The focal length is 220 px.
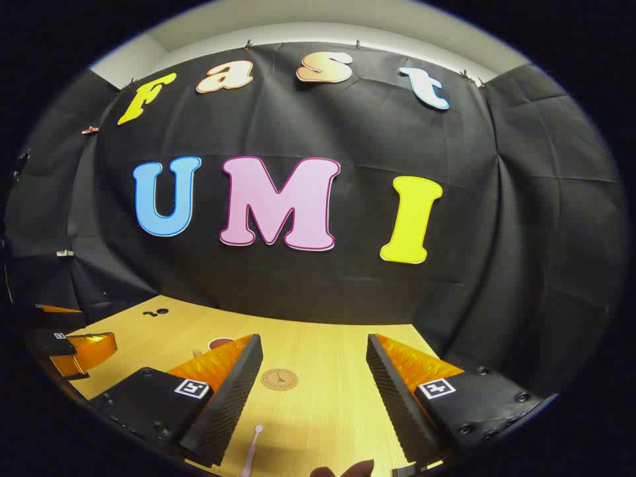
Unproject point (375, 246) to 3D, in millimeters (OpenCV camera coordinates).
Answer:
(187, 27, 666)

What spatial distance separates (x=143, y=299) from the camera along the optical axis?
2.341ft

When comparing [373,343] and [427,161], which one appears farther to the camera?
[427,161]

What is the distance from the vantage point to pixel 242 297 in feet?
2.364

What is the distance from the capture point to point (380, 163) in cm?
60.9

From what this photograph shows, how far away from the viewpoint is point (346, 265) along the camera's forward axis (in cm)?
68.3

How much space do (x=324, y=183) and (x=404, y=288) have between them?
0.485 metres

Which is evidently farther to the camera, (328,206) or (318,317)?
(318,317)

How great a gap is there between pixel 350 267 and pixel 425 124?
0.633 metres

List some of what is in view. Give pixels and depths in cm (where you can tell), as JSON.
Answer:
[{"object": "toothbrush", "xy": [251, 452]}, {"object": "coaster", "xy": [279, 379], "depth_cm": 39.0}]

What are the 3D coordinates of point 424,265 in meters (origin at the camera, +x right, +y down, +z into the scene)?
(0.373, 0.103, 0.669)

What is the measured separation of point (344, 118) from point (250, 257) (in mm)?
602

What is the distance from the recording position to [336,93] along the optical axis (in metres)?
0.555

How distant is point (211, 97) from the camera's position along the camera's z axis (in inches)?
21.11

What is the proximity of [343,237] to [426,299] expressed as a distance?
1.376ft

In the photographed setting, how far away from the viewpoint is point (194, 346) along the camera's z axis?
44.1cm

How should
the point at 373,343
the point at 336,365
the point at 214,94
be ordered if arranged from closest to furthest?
the point at 373,343 → the point at 336,365 → the point at 214,94

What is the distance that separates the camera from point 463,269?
0.662 meters
